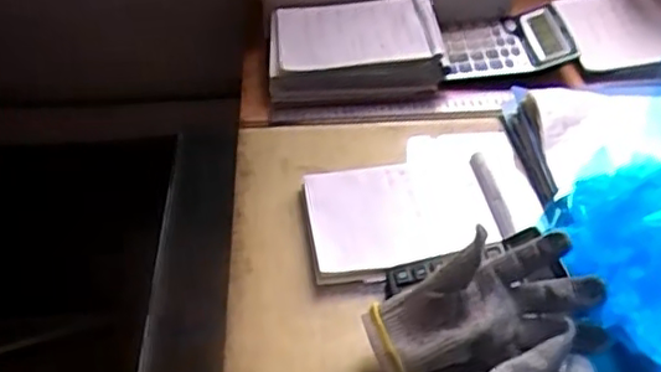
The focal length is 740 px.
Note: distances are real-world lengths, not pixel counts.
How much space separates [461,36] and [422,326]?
0.583 meters

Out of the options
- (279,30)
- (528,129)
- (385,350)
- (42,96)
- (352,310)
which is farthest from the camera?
(42,96)

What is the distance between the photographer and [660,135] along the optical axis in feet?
2.597

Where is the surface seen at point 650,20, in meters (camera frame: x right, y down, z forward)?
(0.454, -0.237, 1.084)

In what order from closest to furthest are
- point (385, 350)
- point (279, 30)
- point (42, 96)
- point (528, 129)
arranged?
point (385, 350) < point (528, 129) < point (279, 30) < point (42, 96)

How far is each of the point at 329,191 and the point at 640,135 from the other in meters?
0.325

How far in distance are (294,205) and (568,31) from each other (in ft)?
1.650

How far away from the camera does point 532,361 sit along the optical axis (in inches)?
22.92

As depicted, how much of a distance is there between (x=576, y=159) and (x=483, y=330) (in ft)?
0.937

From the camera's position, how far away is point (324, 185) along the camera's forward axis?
79.0 cm

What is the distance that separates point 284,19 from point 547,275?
0.559 m

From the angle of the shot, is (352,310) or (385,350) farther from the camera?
(352,310)

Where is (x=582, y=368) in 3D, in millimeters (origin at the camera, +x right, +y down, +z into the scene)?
(188, 137, 583)

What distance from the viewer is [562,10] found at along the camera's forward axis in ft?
3.560

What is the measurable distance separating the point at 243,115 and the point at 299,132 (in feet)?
0.268

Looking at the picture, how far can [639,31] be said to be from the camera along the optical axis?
106.3 cm

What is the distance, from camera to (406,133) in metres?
0.897

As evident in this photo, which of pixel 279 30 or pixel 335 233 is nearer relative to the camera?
pixel 335 233

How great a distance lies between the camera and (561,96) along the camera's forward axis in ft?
2.821

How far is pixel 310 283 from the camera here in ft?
2.312

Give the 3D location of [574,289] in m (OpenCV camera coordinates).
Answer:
(0.190, 0.080, 0.602)

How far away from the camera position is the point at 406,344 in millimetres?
608

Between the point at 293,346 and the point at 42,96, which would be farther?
the point at 42,96
